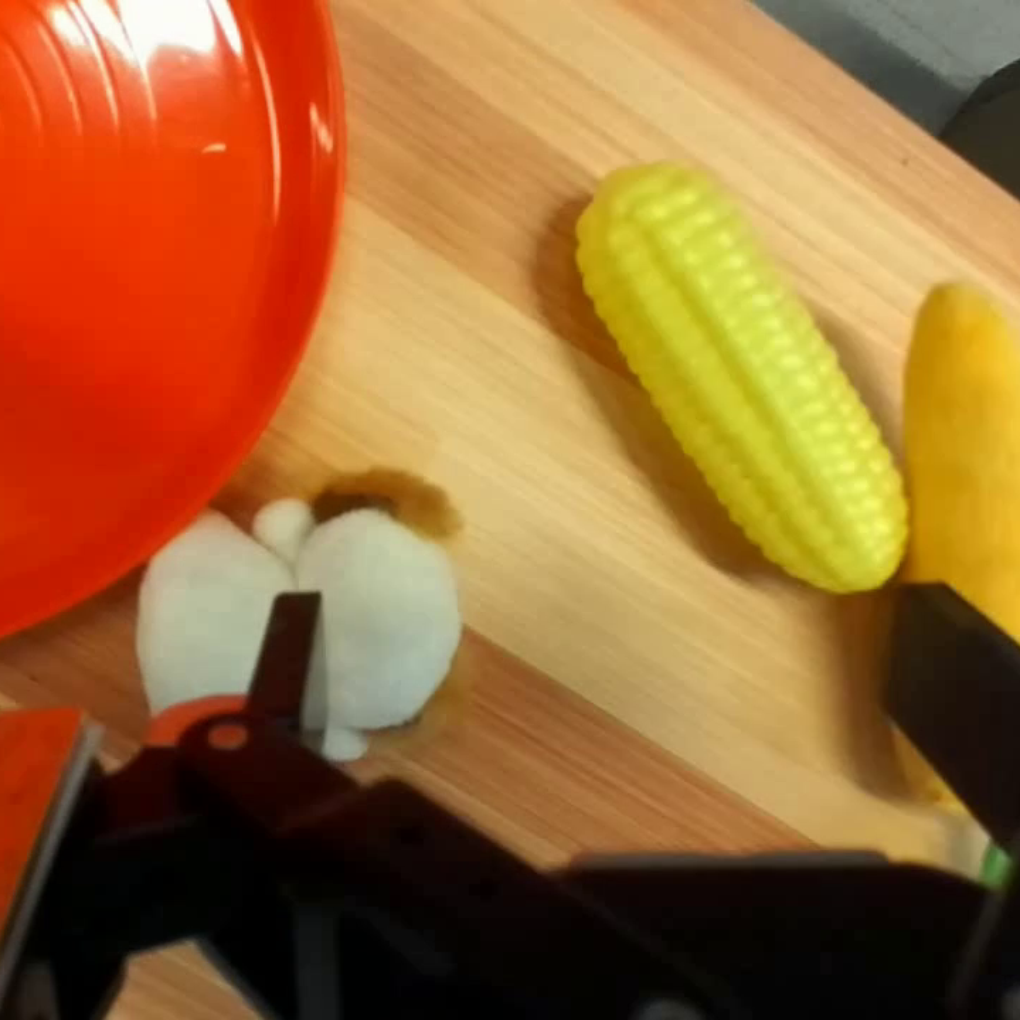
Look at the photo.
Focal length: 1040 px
Prompt: Nudge the yellow corn cob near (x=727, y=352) a little rightward in the picture: are the white plush toy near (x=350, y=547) and the yellow corn cob then further apart or closer together?
A) closer together B) further apart
Response: B) further apart

Prompt: Suppose the image is cut down the middle and the two halves trade places. Would the white plush toy then sit in the right-hand half?
A) yes B) no
Response: A) yes

Prompt: If rows were numbered upward starting from the bottom edge, which of the yellow corn cob or the white plush toy would be in a higher-numbered row?
A) the white plush toy B) the yellow corn cob
Response: B) the yellow corn cob

